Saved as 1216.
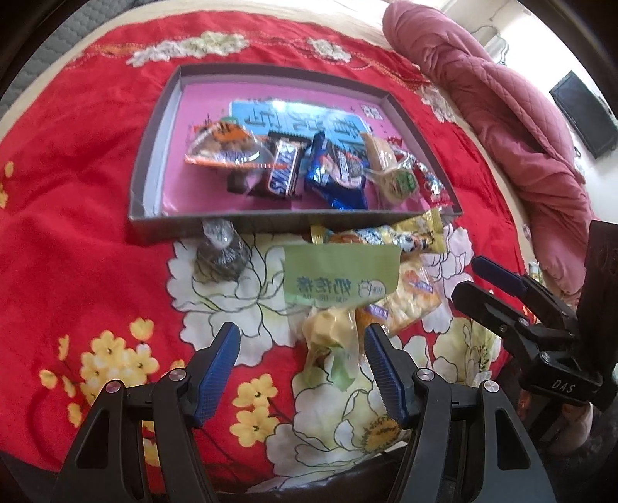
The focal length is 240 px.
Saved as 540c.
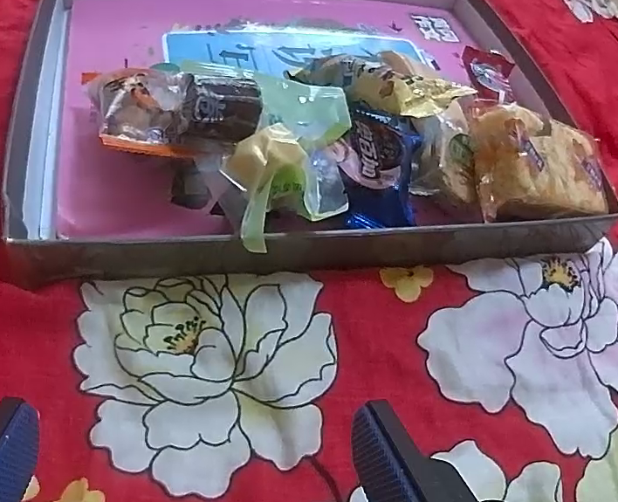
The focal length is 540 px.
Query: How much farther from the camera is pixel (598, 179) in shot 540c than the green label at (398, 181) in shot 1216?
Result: 6.6 cm
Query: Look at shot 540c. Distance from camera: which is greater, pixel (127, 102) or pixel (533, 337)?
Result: Pixel (533, 337)
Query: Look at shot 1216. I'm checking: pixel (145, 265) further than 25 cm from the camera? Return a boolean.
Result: False
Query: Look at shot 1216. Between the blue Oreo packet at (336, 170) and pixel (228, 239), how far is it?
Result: ~10.1 cm
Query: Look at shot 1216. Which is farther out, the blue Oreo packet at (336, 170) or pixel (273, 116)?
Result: Pixel (273, 116)
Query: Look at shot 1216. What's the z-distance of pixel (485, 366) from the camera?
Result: ~19.5 cm
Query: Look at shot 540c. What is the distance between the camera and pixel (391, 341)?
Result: ~22.2 cm
